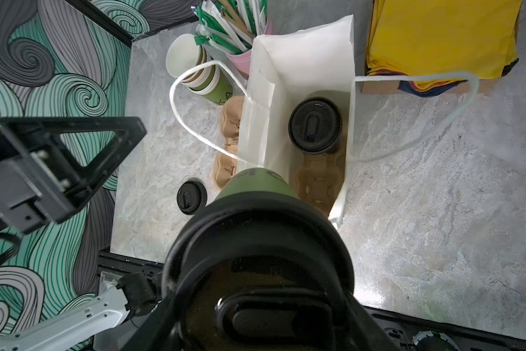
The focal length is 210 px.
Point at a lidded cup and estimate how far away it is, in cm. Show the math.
Pixel: (315, 125)
Endpoints: (288, 125), (341, 125)
Apparent size = 341 - 288 = 53 px
Real size ≈ 8.4 cm
Depth = focal length × real size / apparent size = 210 × 8.4 / 53 = 33.3 cm
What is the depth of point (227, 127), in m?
0.50
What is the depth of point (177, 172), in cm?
62.2
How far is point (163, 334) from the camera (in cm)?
6.8
